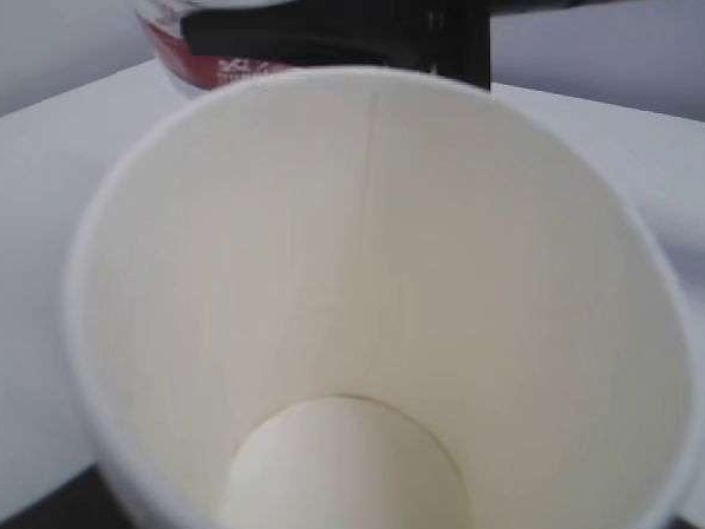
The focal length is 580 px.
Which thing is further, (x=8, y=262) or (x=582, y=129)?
(x=582, y=129)

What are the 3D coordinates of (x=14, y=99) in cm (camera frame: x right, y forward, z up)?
(-23.1, 39.5, 11.3)

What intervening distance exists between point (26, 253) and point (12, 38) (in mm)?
257

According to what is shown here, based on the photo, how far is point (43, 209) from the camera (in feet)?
0.88

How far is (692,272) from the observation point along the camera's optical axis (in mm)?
286

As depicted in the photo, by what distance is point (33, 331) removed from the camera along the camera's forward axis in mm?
205

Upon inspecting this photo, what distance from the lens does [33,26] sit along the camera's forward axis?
0.42 meters

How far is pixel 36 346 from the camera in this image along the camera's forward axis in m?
0.20

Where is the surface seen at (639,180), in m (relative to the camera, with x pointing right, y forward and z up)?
(0.181, 0.369, 0.053)

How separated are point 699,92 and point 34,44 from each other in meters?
0.51

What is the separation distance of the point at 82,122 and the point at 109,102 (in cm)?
3.2

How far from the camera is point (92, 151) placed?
0.31 m

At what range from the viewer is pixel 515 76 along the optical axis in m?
0.51

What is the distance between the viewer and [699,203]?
34.9 cm

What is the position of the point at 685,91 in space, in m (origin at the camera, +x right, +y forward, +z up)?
(0.265, 0.465, 0.138)

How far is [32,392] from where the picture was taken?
184mm

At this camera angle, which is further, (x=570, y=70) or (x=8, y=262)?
(x=570, y=70)

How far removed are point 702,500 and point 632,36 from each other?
1.296 feet

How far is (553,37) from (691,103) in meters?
0.12
